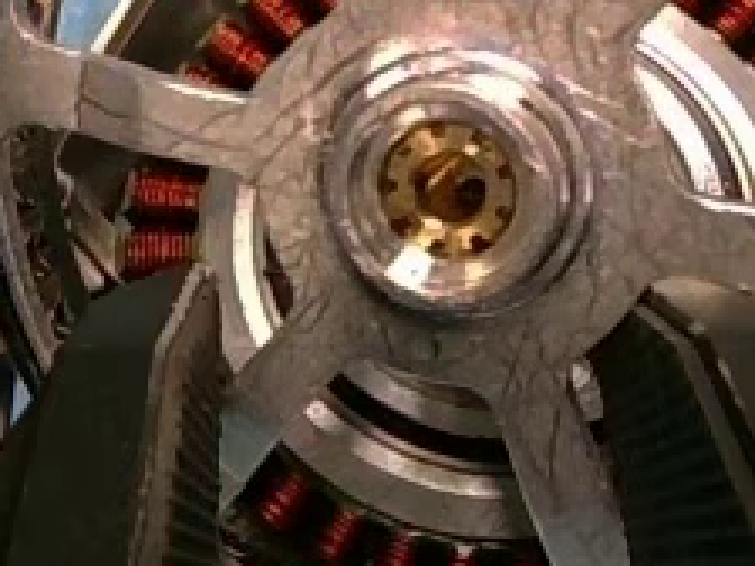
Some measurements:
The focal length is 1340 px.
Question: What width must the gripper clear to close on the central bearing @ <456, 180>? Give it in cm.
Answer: Around 1.7 centimeters

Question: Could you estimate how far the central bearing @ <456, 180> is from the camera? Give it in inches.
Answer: Around 3.6 inches

